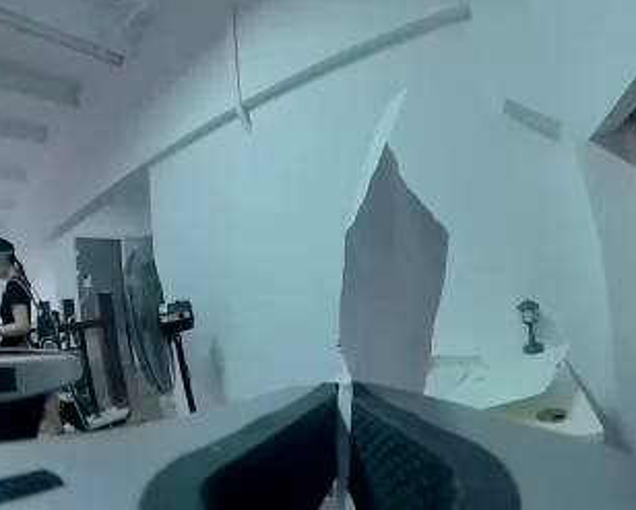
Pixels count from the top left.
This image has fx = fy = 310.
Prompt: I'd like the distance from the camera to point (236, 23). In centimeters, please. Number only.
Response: 169.1

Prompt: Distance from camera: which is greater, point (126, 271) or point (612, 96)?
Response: point (126, 271)

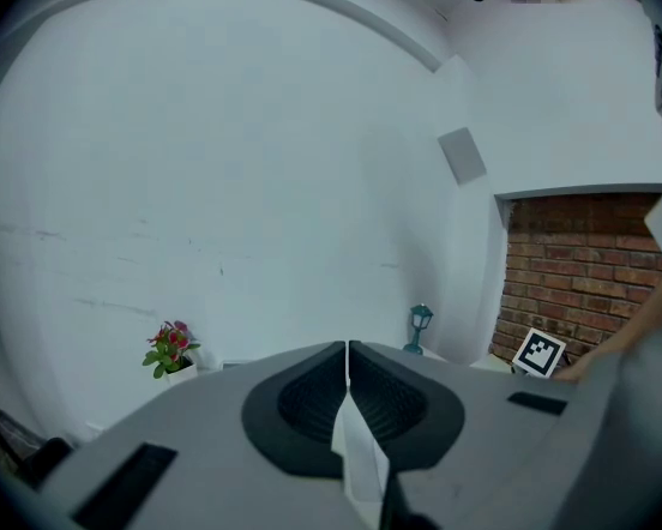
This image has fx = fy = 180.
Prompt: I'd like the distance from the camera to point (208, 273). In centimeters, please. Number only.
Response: 37.3

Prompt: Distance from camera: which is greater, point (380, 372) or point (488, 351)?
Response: point (488, 351)

